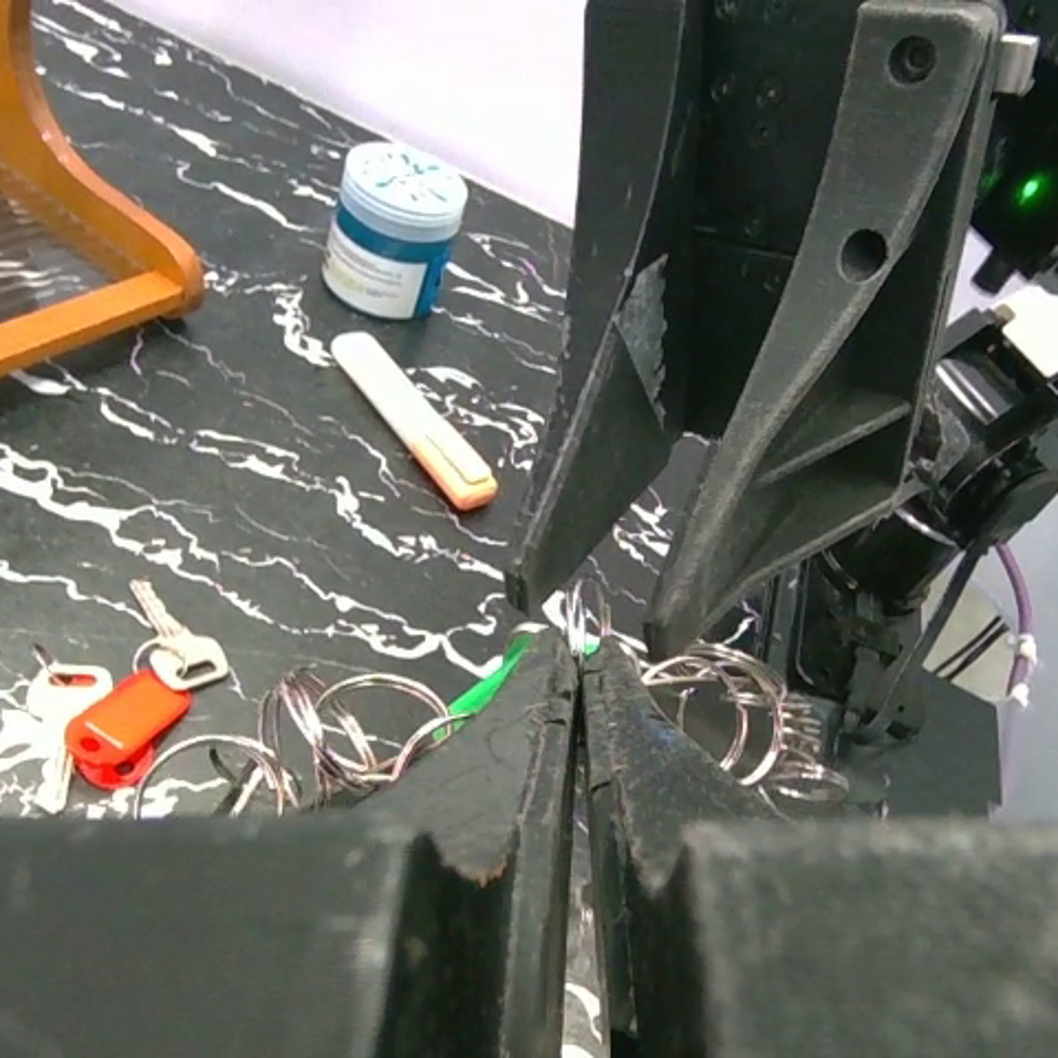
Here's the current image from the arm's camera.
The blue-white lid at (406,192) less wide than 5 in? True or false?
True.
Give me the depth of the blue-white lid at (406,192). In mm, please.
488 mm.
